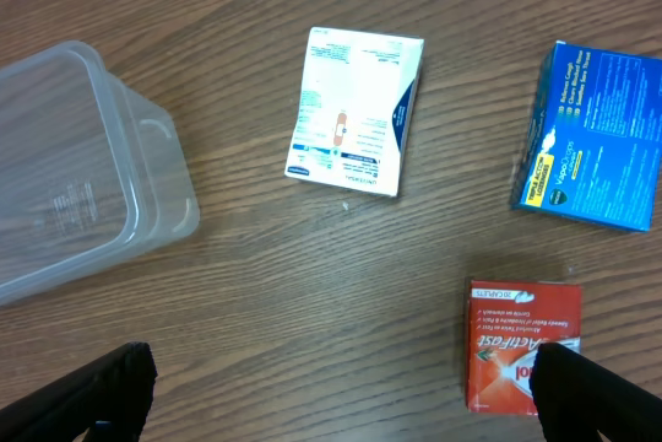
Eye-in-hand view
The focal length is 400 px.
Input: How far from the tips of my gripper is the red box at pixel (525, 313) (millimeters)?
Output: Something like 209mm.
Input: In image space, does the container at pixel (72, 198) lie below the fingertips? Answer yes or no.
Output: No.
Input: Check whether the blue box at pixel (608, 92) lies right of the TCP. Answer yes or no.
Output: Yes.
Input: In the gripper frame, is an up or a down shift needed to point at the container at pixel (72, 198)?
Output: Go down.
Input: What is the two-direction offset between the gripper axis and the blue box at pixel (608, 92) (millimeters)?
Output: It's 176mm right and 39mm up in the gripper's frame.
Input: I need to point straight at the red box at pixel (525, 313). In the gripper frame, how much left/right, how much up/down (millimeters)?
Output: To center the red box at pixel (525, 313) on the tool axis, the gripper moves 123mm right and 94mm down.
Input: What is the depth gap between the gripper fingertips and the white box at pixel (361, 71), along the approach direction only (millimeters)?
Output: Roughly 222mm.
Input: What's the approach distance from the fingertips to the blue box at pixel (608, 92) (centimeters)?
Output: Approx. 19.8cm.
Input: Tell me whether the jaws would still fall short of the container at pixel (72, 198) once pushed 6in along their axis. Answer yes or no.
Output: Yes.
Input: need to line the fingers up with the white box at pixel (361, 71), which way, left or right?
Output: Right, judging by the image.
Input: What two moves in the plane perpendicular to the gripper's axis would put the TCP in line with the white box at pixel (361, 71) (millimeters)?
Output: Go 15mm right and 50mm up.
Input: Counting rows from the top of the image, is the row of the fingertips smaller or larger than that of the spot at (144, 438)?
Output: The row number is smaller for the fingertips.
